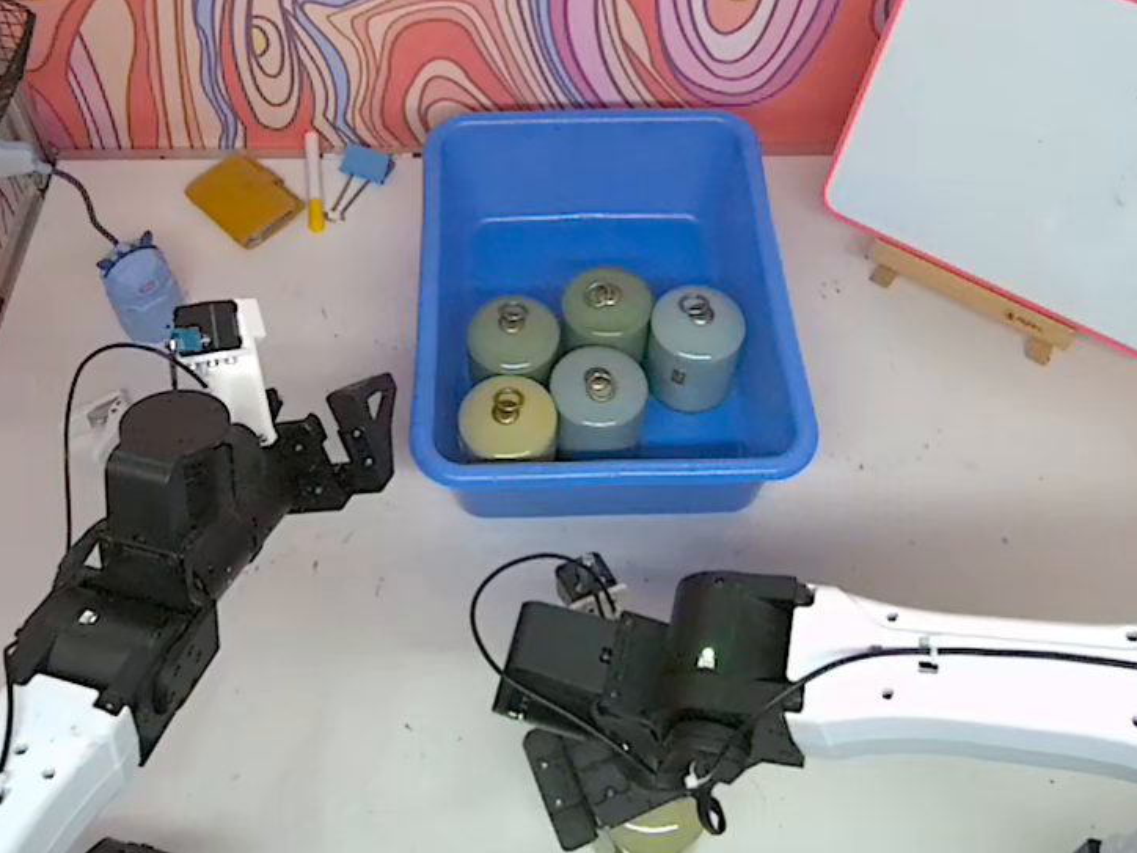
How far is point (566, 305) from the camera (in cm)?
99.7
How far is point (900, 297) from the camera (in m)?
1.106
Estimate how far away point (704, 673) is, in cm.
51.1
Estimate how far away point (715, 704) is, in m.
0.502
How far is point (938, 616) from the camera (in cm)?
49.0
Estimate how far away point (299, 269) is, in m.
1.161
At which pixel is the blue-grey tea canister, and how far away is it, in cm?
(599, 395), 92.7 cm
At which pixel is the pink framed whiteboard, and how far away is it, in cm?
(1120, 194), 97.0 cm
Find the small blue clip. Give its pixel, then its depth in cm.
(361, 164), 121.4 cm
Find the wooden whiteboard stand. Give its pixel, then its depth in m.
(889, 264), 1.080 m
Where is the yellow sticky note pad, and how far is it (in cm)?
(248, 203), 117.5 cm
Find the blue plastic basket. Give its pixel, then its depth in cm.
(511, 205), 114.8 cm
